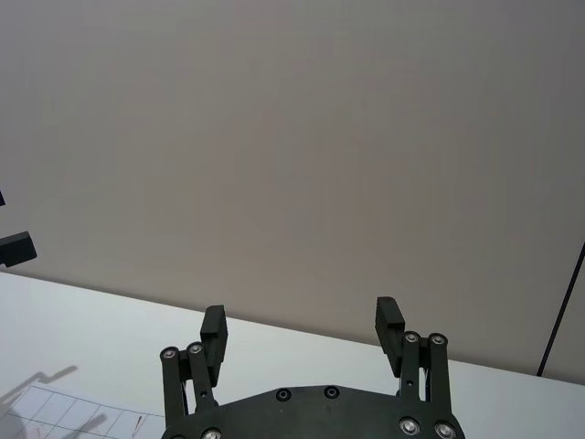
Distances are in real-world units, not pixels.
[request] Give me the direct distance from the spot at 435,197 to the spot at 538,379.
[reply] 24.4 centimetres.
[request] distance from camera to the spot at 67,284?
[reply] 49.8 centimetres.
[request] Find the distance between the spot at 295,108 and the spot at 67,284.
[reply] 40.2 centimetres.
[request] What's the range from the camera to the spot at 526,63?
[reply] 30.3 centimetres.
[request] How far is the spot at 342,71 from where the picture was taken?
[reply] 33.9 centimetres.
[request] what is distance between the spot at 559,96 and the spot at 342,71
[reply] 19.0 centimetres.
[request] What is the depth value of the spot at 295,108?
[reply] 36.2 centimetres.
